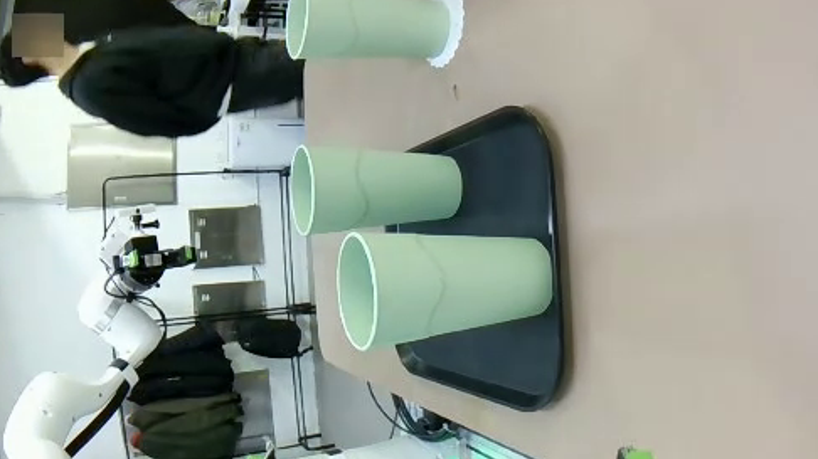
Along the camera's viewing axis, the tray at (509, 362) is fifty-six centimetres out.
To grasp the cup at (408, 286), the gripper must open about seven centimetres.
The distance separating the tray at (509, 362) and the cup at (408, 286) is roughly eighteen centimetres.
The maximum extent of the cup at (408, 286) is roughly seventeen centimetres.
